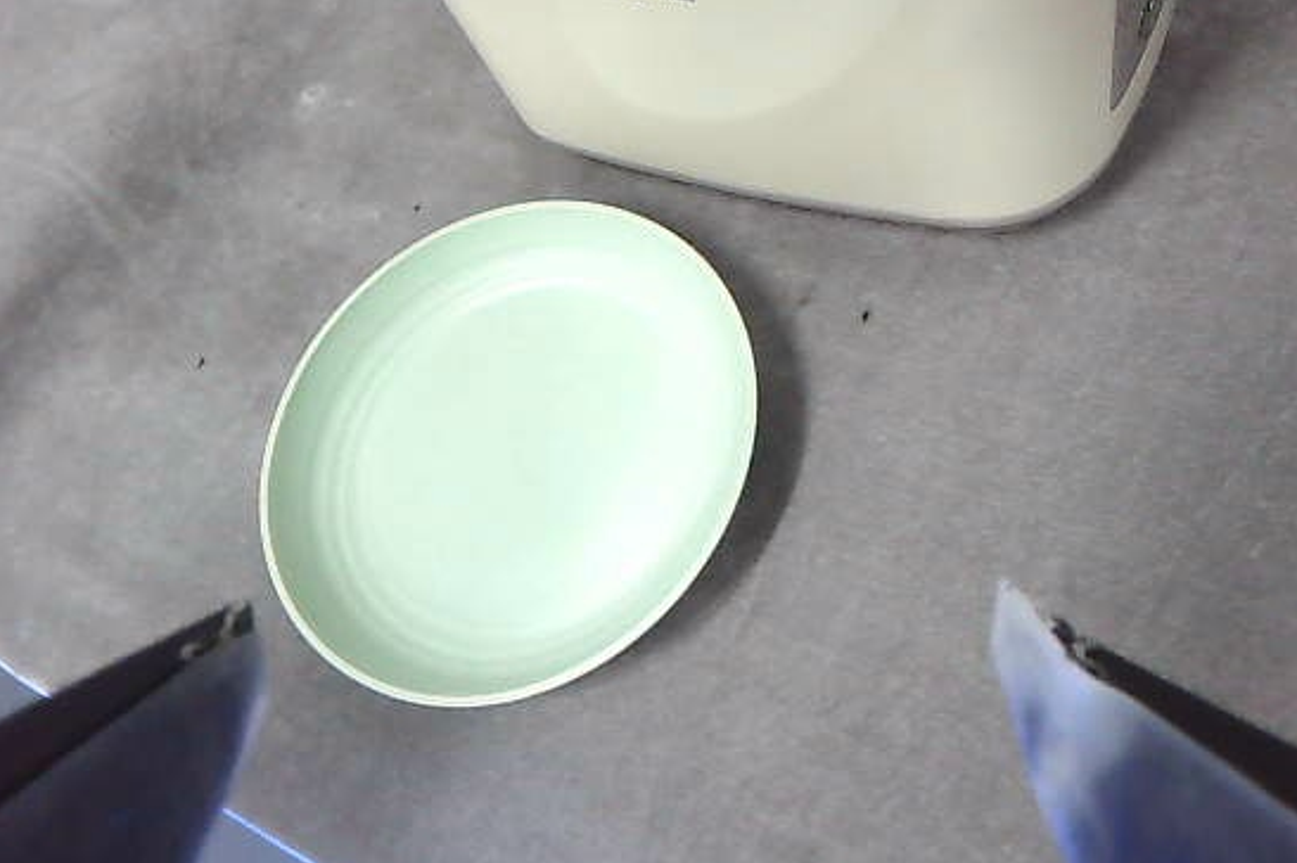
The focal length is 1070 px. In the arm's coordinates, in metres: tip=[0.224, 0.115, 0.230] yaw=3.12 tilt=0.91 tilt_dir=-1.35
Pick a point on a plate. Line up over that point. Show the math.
Plate: pixel (508, 451)
Going straight down, the gripper lands at: (852, 858)
Gap right in the image ≈ -0.117 m
Gap up in the image ≈ 0.148 m
Image right, in the arm's axes = (cos(yaw), sin(yaw)) = (cos(3.12), sin(3.12)) = (-1.000, 0.022)
Image up, in the arm's axes = (-sin(yaw), cos(yaw)) = (-0.022, -1.000)
Move = gap right · image right + gap up · image up = -0.117 · (-1.000, 0.022) + 0.148 · (-0.022, -1.000) = (0.114, -0.151) m
New position = tip + move = (0.224, 0.115) + (0.114, -0.151) = (0.338, -0.036) m
Distance to move = √(0.114² + (-0.151)²) = 0.189 m
Lined up before the move (within 0.02 m)? 0.189 ≥ 0.02, so no
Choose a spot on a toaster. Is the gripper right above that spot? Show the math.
Toaster: pixel (812, 27)
Going straight down, the gripper lands at: (852, 858)
Gap right in the image ≈ 0.022 m, ignoring height (the point only appears left of the landing spot because of the viewpoint)
Gap up in the image ≈ 0.205 m
Image right, in the arm's axes = (cos(yaw), sin(yaw)) = (cos(3.12), sin(3.12)) = (-1.000, 0.022)
Image up, in the arm's axes = (-sin(yaw), cos(yaw)) = (-0.022, -1.000)
Move = gap right · image right + gap up · image up = 0.022 · (-1.000, 0.022) + 0.205 · (-0.022, -1.000) = (-0.027, -0.205) m
New position = tip + move = (0.224, 0.115) + (-0.027, -0.205) = (0.197, -0.090) m
Distance to move = √((-0.027)² + (-0.205)²) = 0.207 m
Lined up (within 0.02 m)? 0.207 ≥ 0.02, so no
